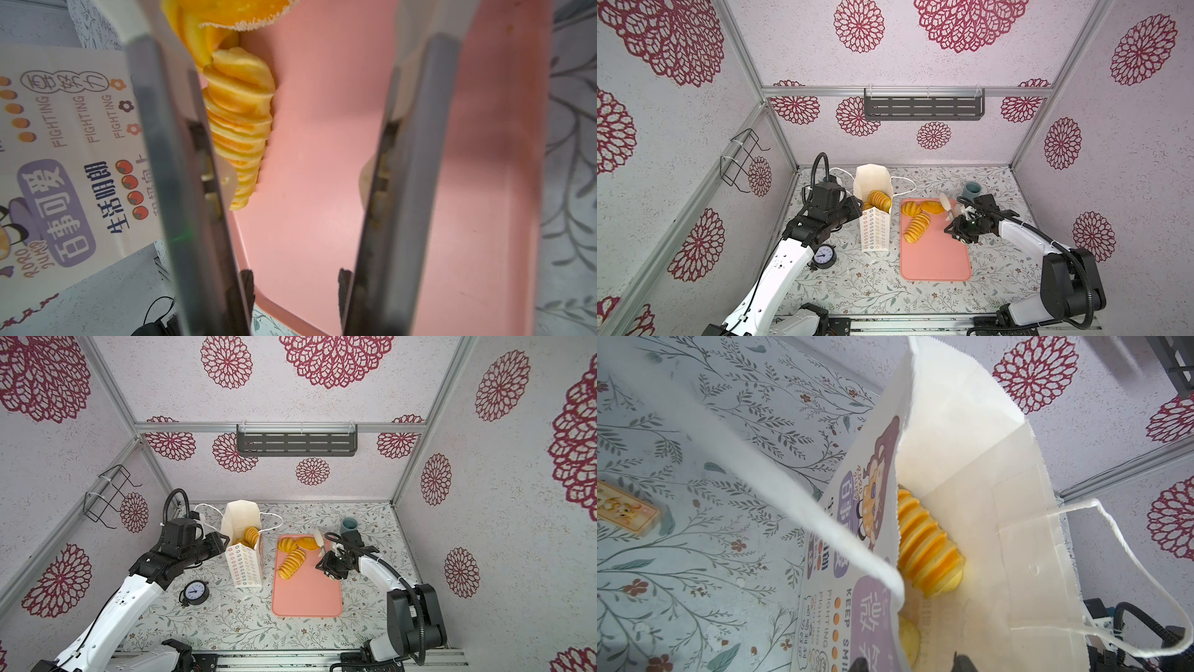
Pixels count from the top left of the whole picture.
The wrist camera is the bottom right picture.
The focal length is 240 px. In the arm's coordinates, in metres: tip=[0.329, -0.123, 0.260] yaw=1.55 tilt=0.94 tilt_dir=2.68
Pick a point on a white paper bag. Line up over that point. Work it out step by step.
White paper bag: pixel (981, 471)
Where the gripper would land: (911, 671)
Error right in the picture ~ 0.099 m
Error up in the picture ~ 0.145 m
Picture right, in the arm's axes = (cos(yaw), sin(yaw)) = (cos(1.55), sin(1.55)) = (0.021, 1.000)
Picture up, in the arm's axes = (-sin(yaw), cos(yaw)) = (-1.000, 0.021)
Move = error right * picture right + error up * picture up = 0.099 * (0.021, 1.000) + 0.145 * (-1.000, 0.021) = (-0.143, 0.102) m
New position = tip + move = (0.329, -0.123) + (-0.143, 0.102) = (0.186, -0.021) m
Length of the move = sqrt((-0.143)**2 + 0.102**2) = 0.176 m
Lined up before the move (within 0.02 m)? 0.176 >= 0.02, so no
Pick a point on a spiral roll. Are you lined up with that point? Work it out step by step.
Spiral roll: pixel (926, 549)
Where the gripper would land: (911, 671)
Error right in the picture ~ 0.070 m
Error up in the picture ~ 0.083 m
Picture right, in the arm's axes = (cos(yaw), sin(yaw)) = (cos(1.55), sin(1.55)) = (0.021, 1.000)
Picture up, in the arm's axes = (-sin(yaw), cos(yaw)) = (-1.000, 0.021)
Move = error right * picture right + error up * picture up = 0.070 * (0.021, 1.000) + 0.083 * (-1.000, 0.021) = (-0.082, 0.072) m
New position = tip + move = (0.329, -0.123) + (-0.082, 0.072) = (0.247, -0.051) m
Length of the move = sqrt((-0.082)**2 + 0.072**2) = 0.109 m
Lined up (within 0.02 m)? 0.109 >= 0.02, so no
